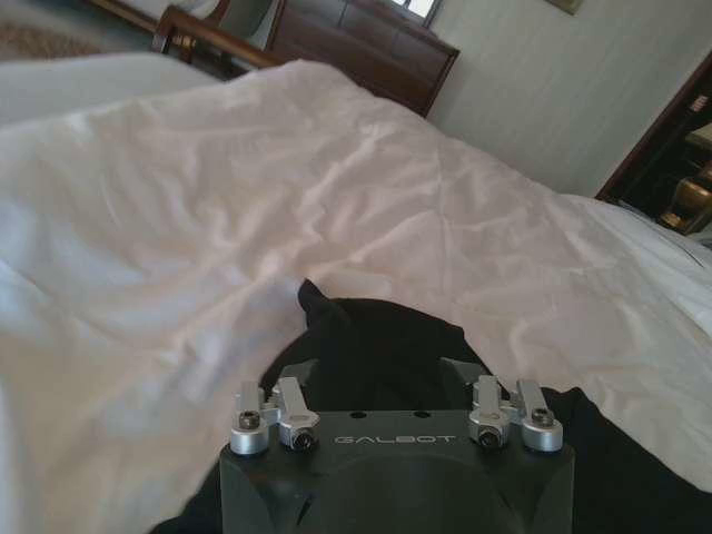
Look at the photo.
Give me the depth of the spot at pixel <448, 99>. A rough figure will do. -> 3.2 metres
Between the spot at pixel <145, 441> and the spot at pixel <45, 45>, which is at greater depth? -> the spot at pixel <45, 45>
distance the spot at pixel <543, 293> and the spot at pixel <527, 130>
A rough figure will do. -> 3.0 metres
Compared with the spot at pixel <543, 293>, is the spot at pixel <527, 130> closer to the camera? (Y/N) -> N
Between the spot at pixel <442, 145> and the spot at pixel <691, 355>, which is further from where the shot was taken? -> the spot at pixel <442, 145>
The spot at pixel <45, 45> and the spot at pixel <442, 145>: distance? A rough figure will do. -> 2.2 metres
